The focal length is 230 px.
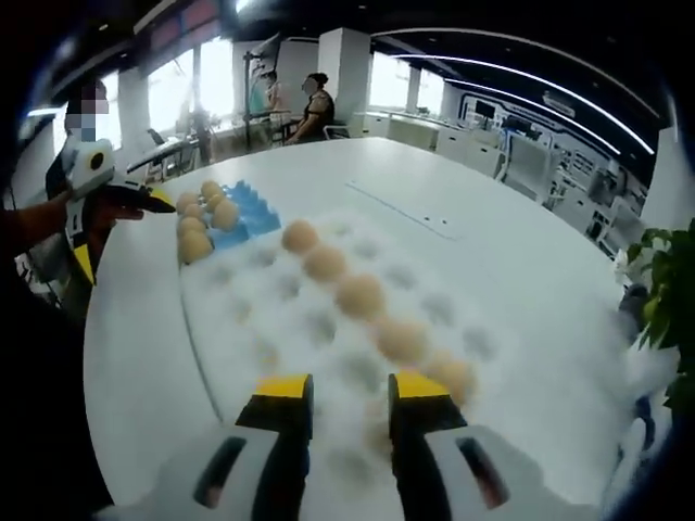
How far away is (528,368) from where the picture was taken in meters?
0.173

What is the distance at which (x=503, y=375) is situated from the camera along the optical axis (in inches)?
5.93

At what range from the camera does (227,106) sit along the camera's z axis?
293.8 cm

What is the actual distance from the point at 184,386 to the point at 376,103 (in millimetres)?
5704

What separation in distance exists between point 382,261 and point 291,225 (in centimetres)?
11.1

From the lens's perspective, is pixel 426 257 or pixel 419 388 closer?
pixel 419 388

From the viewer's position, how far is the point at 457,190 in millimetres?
537

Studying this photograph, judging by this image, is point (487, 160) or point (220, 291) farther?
point (487, 160)

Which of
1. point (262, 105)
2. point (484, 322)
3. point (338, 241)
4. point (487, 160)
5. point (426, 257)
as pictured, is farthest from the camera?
point (487, 160)

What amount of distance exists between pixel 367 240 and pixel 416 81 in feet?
21.435

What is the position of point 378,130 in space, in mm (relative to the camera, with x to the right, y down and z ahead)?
(408, -1991, 2879)

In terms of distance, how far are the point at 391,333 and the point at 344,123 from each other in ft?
7.938

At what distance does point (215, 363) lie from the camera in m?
0.145

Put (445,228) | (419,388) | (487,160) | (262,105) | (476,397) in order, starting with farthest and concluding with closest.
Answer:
(487,160), (262,105), (445,228), (476,397), (419,388)

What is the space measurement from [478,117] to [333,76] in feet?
12.057

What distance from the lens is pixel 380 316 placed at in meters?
0.182

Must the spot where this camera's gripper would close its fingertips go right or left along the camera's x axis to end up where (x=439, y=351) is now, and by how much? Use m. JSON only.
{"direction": "right", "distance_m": 0.058}

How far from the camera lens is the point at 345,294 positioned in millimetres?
194

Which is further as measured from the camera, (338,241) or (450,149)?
(450,149)

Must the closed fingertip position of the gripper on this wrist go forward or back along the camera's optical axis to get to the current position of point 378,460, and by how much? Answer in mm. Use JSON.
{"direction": "back", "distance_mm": 25}

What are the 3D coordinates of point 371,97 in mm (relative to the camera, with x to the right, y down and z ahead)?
(487, -3849, 4091)

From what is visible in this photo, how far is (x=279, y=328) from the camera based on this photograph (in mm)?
174

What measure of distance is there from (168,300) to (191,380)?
4.63 inches

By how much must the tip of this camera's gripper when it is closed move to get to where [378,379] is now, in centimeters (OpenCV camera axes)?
(0.8, 2.3, 1.8)

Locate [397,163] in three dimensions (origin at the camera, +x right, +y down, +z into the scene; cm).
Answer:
(15.2, -33.4, 66.6)

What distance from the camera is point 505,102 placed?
3.698 m

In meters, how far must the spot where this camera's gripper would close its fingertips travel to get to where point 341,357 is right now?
0.037
